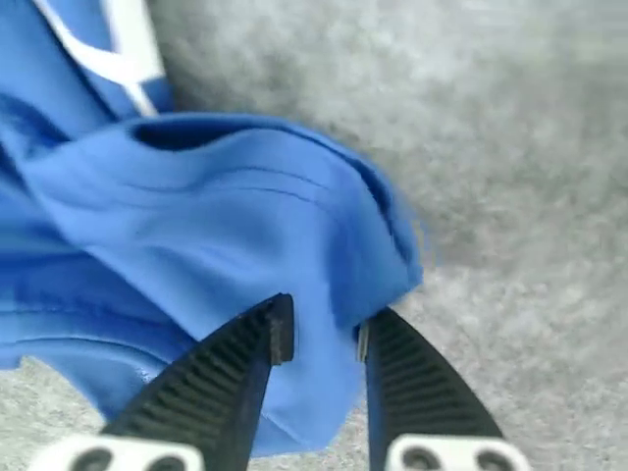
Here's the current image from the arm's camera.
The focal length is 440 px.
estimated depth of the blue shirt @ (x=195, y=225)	12.4 cm
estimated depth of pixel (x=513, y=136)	11.8 cm
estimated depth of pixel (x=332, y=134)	11.8 cm
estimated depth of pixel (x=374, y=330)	11.8 cm
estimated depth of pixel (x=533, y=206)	12.7 cm
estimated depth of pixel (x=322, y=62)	11.1 cm
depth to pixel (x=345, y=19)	10.6 cm
